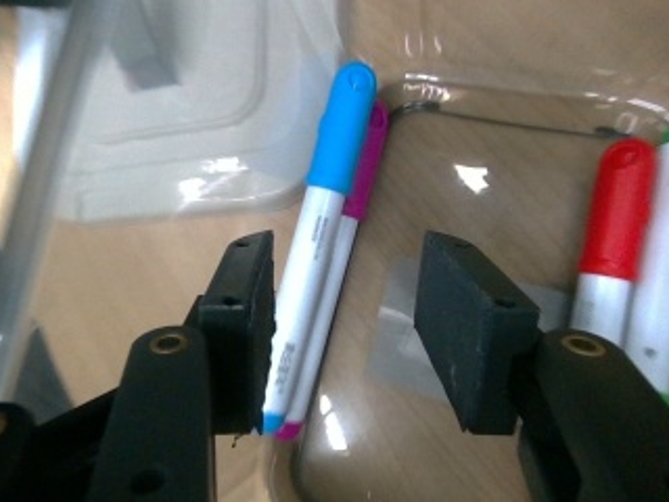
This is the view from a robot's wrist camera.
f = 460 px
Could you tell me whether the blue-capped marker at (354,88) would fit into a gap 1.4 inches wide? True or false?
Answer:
true
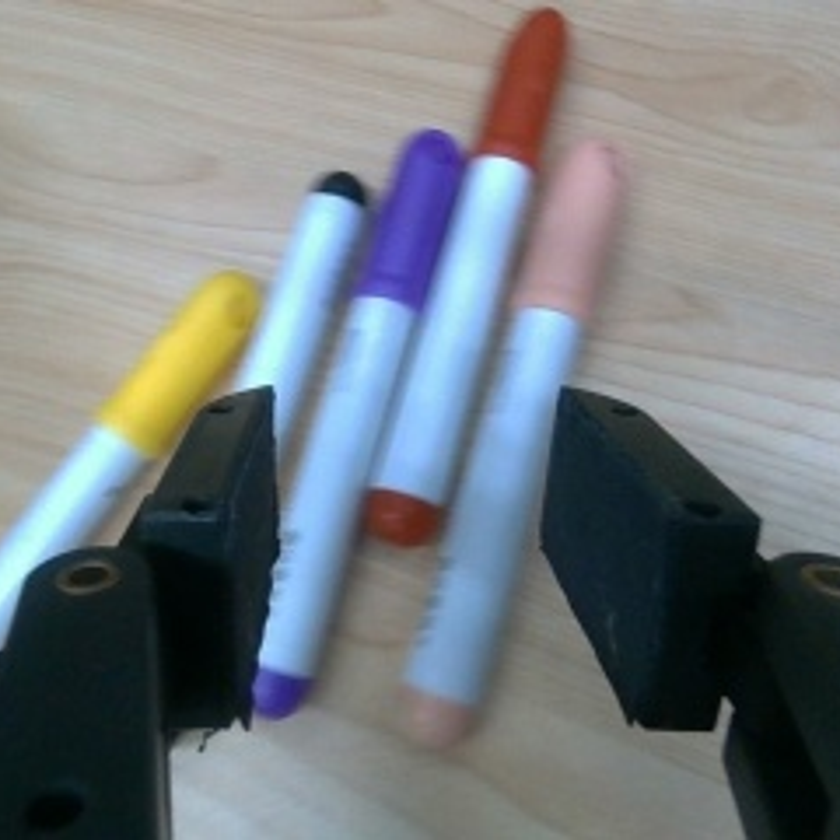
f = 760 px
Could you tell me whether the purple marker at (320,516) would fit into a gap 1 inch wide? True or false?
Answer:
true
